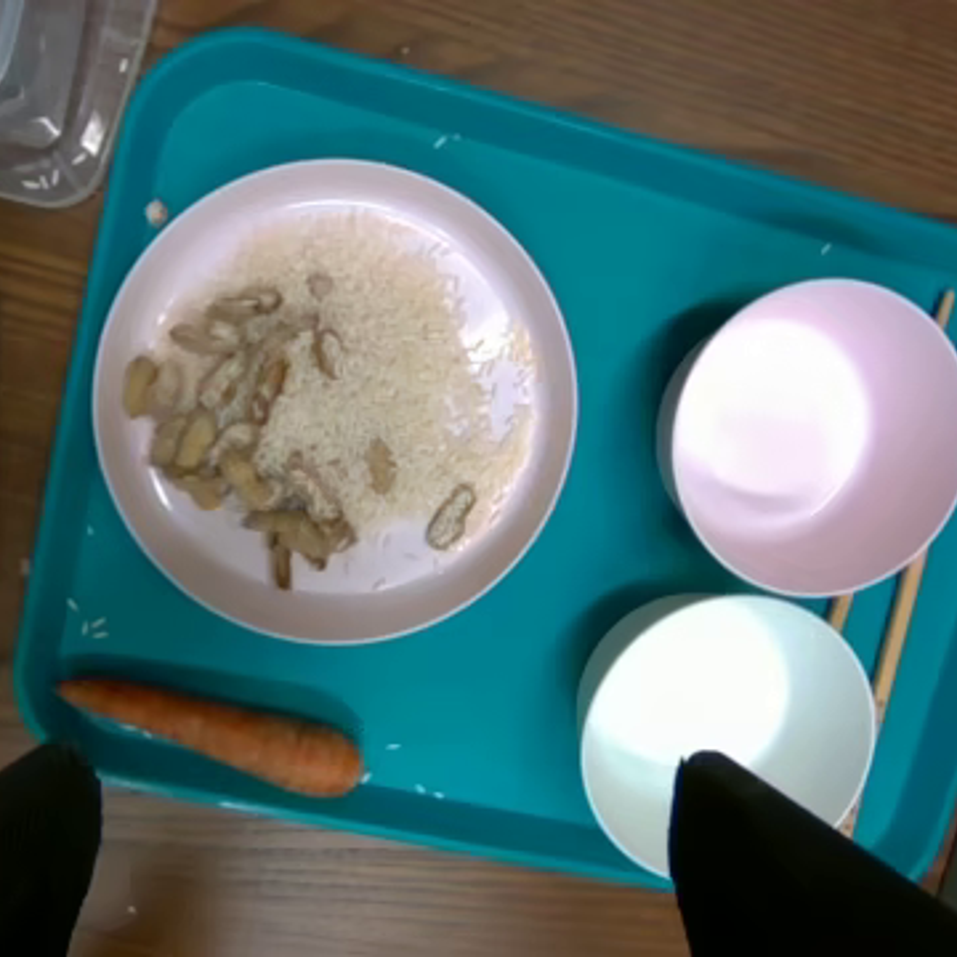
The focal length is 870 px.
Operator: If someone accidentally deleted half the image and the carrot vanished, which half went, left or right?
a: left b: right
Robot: a
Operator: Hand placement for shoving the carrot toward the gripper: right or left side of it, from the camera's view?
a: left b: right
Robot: a
